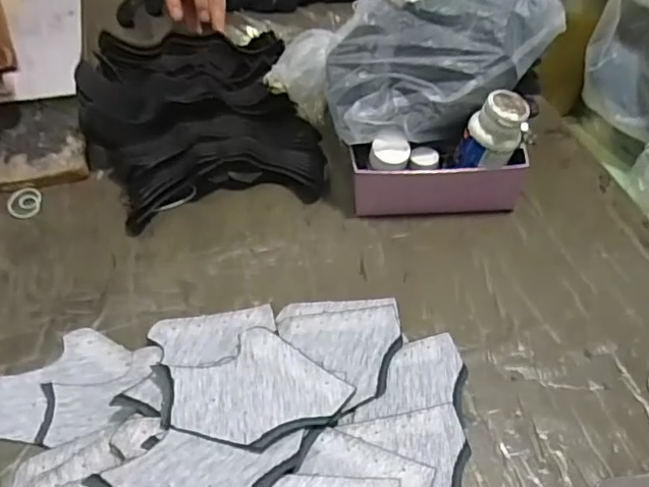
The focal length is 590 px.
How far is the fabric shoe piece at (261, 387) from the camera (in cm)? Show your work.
Opposite edges: (169, 425), (321, 367)
Actual span ≈ 12.6 cm
Apparent span = √((321 - 169)² + (425 - 367)²) = 163 px
Depth = focal length · actual span / apparent span = 590 · 12.6 / 163 = 45.6 cm
